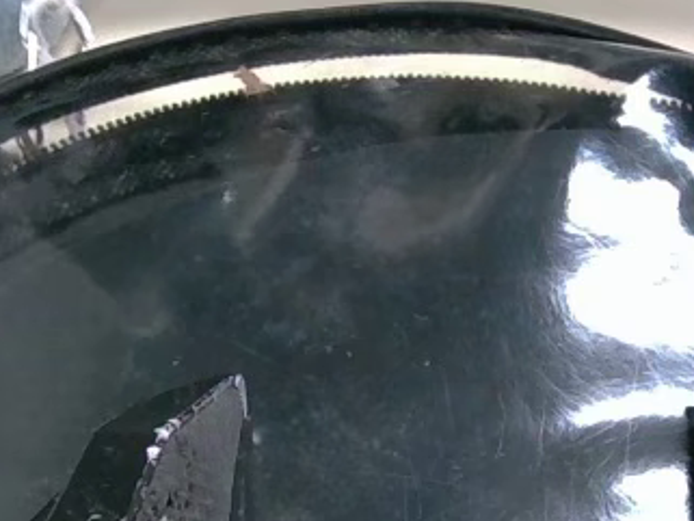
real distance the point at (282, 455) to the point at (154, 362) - 1 in
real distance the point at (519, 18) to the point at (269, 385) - 3 in
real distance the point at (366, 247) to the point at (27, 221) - 2 in
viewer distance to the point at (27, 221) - 5 in
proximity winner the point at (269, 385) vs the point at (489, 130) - the point at (269, 385)
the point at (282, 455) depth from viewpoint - 4 in
